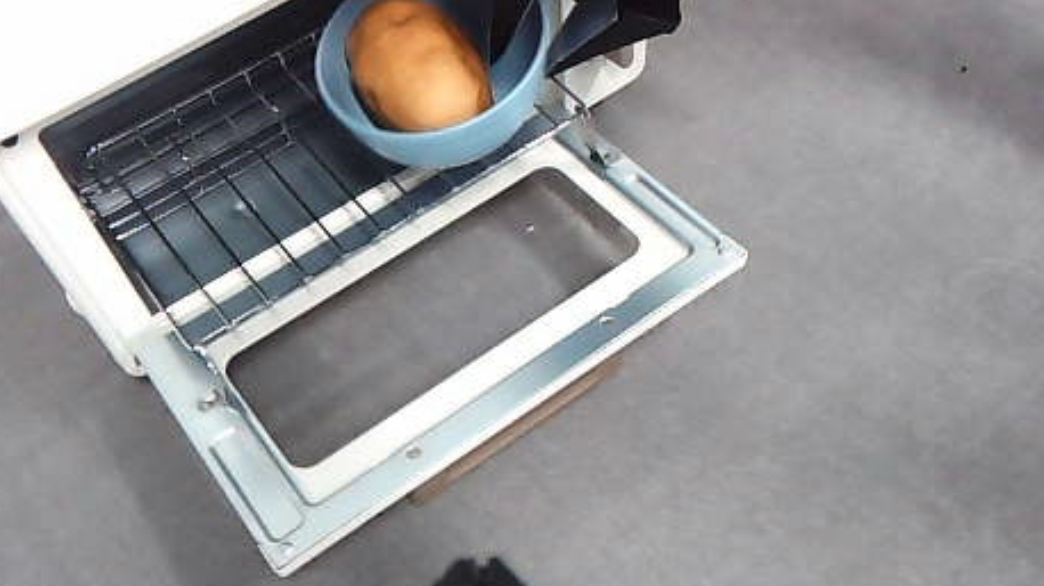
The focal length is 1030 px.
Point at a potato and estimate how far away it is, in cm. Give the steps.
Pixel: (418, 62)
Edges: (351, 77), (476, 49)
Apparent span = sqrt((476 - 351)^2 + (77 - 49)^2) = 128 px
Physical span ≈ 6.7 cm
Distance = focal length * physical span / apparent span = 1030 * 6.7 / 128 = 53.9 cm
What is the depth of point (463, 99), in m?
0.527
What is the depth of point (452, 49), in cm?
52.9
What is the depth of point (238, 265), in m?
0.531
